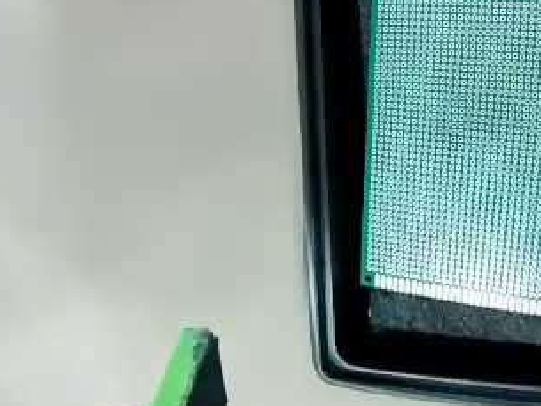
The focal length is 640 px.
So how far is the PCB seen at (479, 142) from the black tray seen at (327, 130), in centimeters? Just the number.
5.6

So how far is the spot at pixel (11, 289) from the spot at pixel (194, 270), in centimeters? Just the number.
15.7

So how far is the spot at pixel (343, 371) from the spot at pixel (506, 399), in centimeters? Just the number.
6.5

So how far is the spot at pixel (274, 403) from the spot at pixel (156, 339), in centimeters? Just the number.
7.2

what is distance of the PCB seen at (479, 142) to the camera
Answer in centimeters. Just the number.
22.2

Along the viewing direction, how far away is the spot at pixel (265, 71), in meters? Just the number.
0.268

